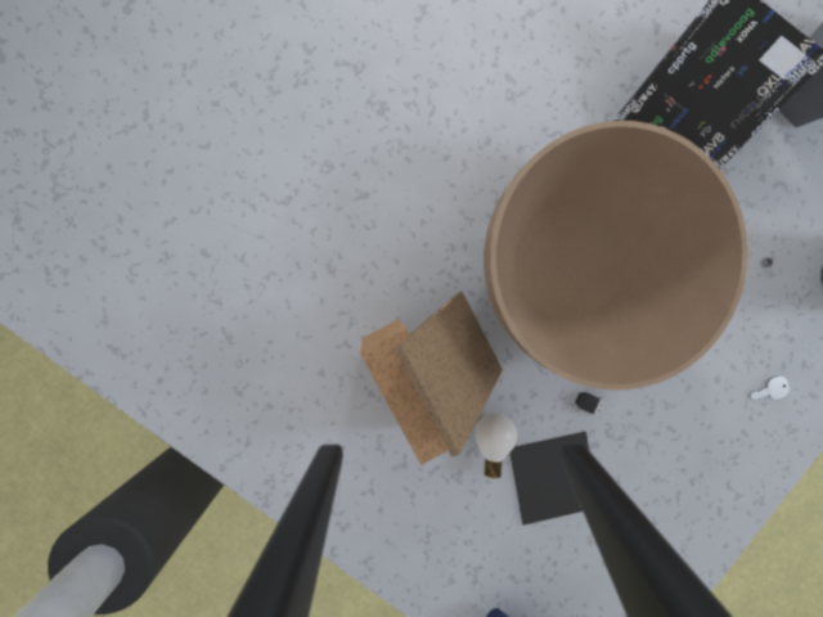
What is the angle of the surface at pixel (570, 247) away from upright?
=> 90 deg
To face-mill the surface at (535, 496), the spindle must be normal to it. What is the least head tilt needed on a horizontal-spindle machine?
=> 90 deg
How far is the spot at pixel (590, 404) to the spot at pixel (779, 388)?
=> 20.4 cm
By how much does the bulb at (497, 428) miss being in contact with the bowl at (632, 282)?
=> 6.8 cm
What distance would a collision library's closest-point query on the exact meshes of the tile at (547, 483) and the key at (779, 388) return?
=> 17.6 cm
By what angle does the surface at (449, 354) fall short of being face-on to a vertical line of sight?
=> 59 deg
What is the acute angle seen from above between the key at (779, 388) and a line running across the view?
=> 16 deg
